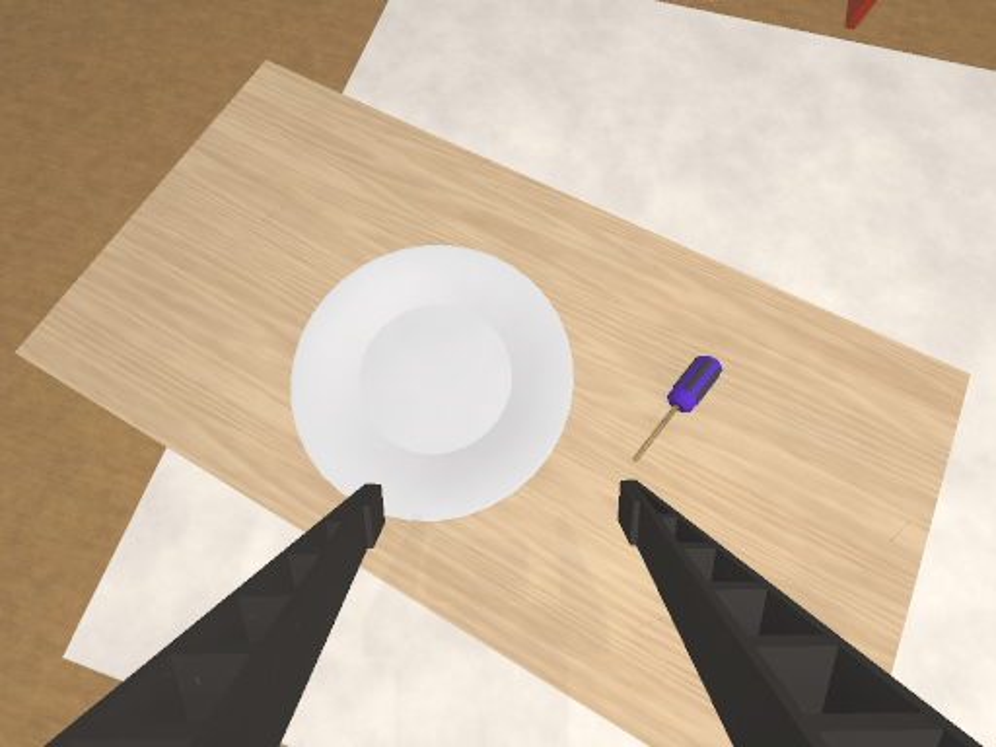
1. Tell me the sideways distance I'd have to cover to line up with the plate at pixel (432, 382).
Seen from the wrist camera, the plate is offset from the fingertips by 49 mm to the left.
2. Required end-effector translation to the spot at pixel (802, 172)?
The arm brings its fingertips to the spot at pixel (802, 172) by translating the gripper 262 mm to the right, 167 mm up and 239 mm forward.
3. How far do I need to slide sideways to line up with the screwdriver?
Laterally, the screwdriver lies away from the gripper tips by 131 mm to the right.
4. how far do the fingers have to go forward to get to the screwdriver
The axial distance from the jaws to the screwdriver is 130 mm.
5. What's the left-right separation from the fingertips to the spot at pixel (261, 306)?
The left/right gap between the gripper fingers and the spot at pixel (261, 306) measures 189 mm to the left.
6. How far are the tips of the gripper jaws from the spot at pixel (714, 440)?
Measured from the fingertips, the spot at pixel (714, 440) is 207 mm away.
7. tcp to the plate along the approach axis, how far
The forward distance from the fingertips along the gripper's pointing direction to the plate is 151 mm.
